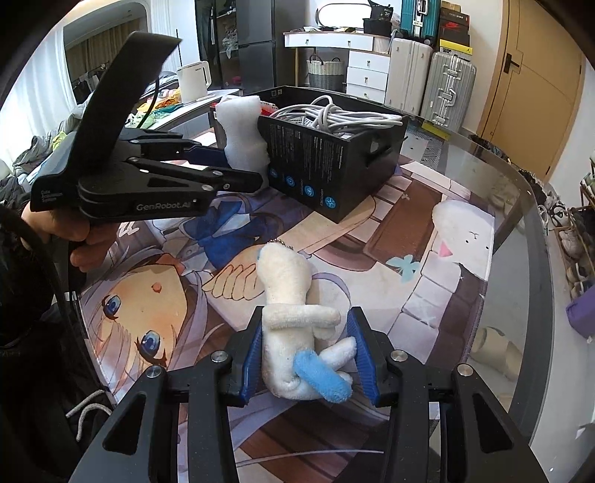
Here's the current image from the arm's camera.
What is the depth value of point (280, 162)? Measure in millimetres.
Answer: 183mm
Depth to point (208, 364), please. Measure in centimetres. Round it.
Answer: 7cm
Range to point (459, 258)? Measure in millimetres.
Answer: 168mm
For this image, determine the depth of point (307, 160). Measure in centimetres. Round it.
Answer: 16cm
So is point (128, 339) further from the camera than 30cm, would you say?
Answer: No
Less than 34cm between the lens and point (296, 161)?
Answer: Yes
